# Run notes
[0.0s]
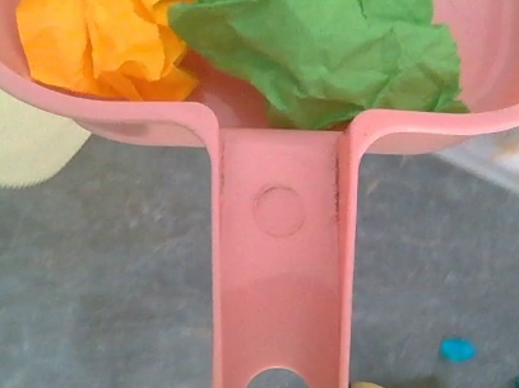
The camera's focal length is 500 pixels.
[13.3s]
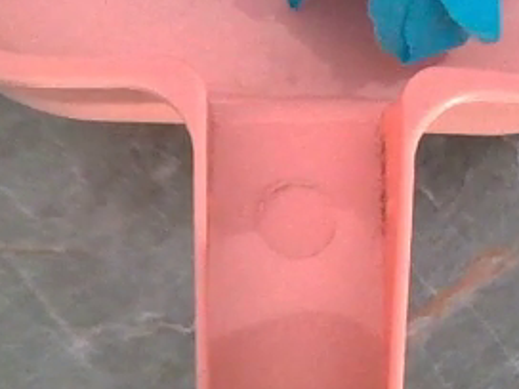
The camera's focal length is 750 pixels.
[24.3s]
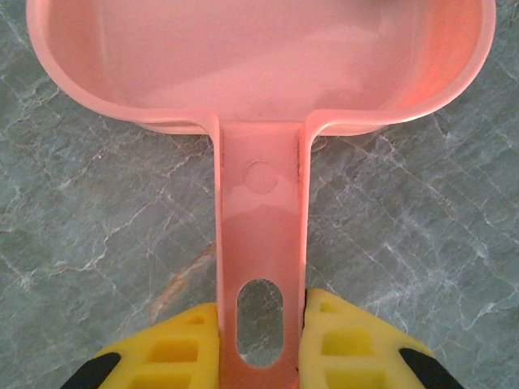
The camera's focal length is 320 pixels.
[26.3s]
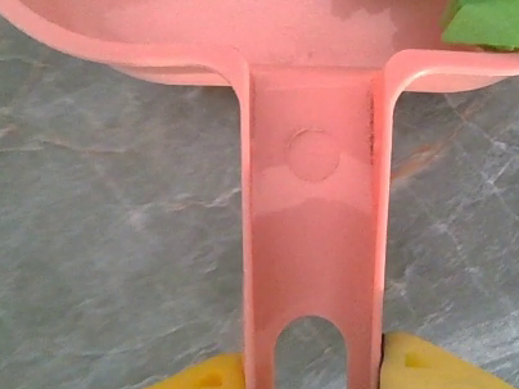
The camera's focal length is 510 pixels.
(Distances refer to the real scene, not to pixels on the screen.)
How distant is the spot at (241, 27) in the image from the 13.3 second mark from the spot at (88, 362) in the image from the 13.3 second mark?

7.2 cm

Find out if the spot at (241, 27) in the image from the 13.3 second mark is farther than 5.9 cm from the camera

yes

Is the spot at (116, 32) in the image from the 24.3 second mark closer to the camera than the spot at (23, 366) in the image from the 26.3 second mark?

yes

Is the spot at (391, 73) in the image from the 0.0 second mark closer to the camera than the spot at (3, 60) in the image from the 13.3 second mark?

no

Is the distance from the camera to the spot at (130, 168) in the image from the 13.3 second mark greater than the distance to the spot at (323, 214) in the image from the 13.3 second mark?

yes

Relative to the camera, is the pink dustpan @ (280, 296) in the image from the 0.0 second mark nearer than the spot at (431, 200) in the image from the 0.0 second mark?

yes

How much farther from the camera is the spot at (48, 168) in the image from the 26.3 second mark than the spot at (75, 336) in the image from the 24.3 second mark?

3.5 cm

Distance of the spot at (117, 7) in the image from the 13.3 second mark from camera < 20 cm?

yes

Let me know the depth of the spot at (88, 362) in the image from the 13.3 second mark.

14.9 cm

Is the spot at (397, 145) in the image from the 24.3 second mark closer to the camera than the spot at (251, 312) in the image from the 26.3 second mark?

no

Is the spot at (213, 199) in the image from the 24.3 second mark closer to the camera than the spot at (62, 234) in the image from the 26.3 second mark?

yes

